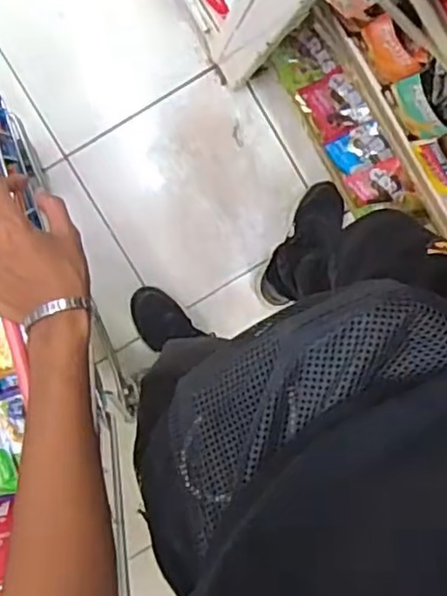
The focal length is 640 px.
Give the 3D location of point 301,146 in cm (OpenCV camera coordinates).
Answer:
(15.6, -30.5, 128.9)

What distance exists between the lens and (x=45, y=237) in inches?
19.59

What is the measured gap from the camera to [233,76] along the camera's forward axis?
122.6 cm

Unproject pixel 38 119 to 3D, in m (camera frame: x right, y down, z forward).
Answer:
(-0.375, -0.362, 1.250)

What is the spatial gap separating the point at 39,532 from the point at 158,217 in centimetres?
93.5

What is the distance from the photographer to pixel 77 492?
442 millimetres

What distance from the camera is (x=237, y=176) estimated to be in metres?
1.303

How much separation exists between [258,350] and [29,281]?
0.208 m

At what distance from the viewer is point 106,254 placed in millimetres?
1273

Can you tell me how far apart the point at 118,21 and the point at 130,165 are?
14.89 inches

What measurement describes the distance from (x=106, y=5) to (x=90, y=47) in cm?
9.9

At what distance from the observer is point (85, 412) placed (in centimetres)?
47.5

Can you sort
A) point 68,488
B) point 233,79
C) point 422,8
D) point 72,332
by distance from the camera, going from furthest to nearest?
point 233,79, point 422,8, point 72,332, point 68,488

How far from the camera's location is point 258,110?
1.277m

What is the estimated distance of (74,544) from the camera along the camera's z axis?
0.423 metres

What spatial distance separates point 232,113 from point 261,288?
358 mm

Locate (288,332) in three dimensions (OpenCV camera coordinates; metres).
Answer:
(0.037, 0.019, 0.375)

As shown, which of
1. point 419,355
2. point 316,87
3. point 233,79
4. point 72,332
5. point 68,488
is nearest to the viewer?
point 419,355

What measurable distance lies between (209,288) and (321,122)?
39.3 centimetres

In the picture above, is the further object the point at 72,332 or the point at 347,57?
the point at 347,57

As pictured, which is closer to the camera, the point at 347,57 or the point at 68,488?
the point at 68,488

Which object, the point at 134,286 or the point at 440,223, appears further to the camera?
the point at 134,286

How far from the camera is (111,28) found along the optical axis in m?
1.395
